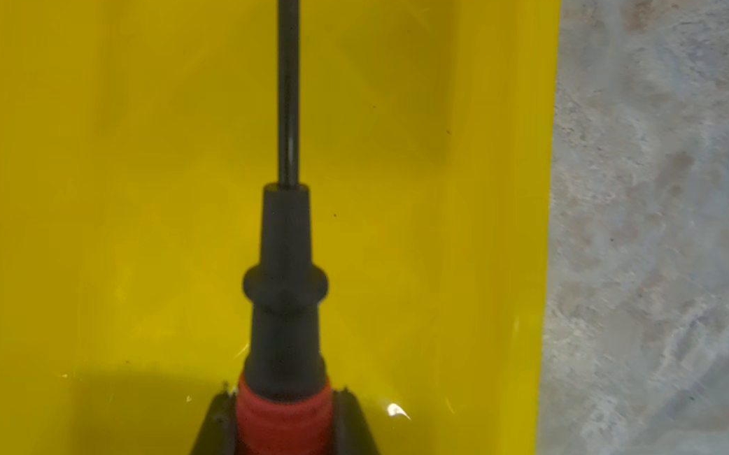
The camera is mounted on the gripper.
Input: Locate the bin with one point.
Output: column 24, row 169
